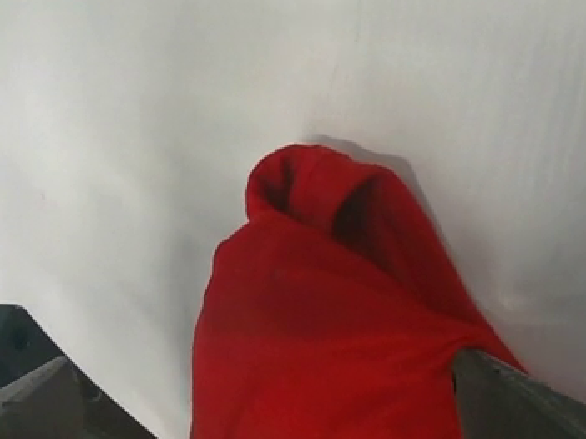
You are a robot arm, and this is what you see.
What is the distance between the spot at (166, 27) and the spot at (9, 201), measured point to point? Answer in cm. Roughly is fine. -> 30 centimeters.
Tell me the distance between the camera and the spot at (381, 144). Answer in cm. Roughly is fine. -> 18 centimeters.
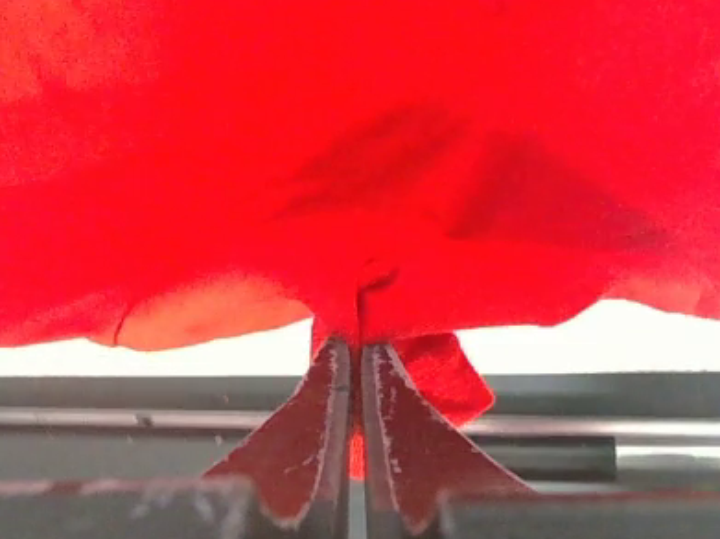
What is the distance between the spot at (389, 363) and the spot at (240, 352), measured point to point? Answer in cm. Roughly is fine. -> 21 centimeters.
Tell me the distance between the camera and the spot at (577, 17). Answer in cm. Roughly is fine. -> 20 centimeters.
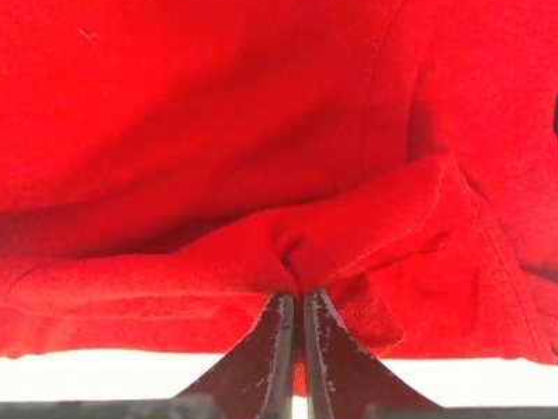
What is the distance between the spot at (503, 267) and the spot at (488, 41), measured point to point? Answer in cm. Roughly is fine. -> 9 centimeters.
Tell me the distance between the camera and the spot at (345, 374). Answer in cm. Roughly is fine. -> 9 centimeters.
